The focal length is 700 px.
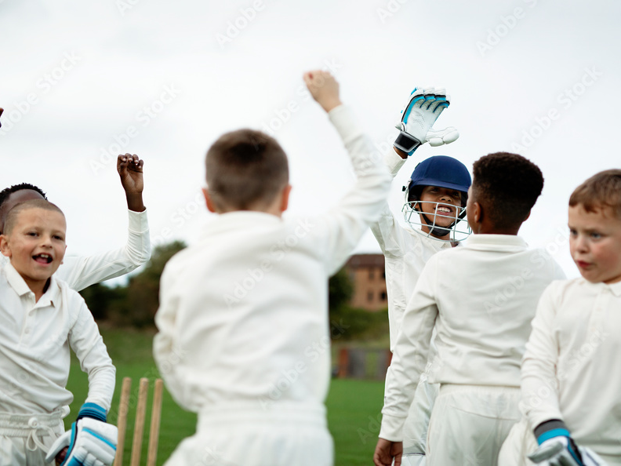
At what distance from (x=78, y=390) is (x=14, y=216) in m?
14.9

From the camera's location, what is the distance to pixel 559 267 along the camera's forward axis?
2.87 metres

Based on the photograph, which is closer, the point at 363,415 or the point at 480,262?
the point at 480,262

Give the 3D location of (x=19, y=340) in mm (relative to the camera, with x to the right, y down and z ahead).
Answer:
(-1217, 451, 2974)

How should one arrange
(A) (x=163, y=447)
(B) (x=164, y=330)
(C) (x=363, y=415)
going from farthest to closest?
(C) (x=363, y=415)
(A) (x=163, y=447)
(B) (x=164, y=330)

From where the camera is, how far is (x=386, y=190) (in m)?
2.27

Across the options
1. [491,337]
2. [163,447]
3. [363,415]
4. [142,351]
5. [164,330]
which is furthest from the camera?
[142,351]

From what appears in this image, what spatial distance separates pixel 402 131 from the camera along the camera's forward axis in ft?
12.1

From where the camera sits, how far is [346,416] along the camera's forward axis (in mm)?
14973

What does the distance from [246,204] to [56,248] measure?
1.32 m

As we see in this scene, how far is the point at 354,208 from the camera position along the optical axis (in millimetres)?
2211

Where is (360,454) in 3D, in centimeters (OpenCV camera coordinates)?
(70, 311, 976)

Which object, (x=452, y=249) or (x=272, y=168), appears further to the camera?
(x=452, y=249)

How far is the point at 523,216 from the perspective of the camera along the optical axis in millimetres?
2843

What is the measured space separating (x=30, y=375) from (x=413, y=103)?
2.27 meters

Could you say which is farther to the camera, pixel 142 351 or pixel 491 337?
pixel 142 351

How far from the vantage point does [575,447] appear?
6.79 feet

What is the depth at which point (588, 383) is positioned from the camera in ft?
7.22

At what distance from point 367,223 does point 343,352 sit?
107ft

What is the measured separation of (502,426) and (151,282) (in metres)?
46.4

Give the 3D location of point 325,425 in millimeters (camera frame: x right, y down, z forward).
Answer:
(44, 573, 2076)

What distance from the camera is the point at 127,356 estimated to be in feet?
107

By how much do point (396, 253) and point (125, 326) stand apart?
39.4m
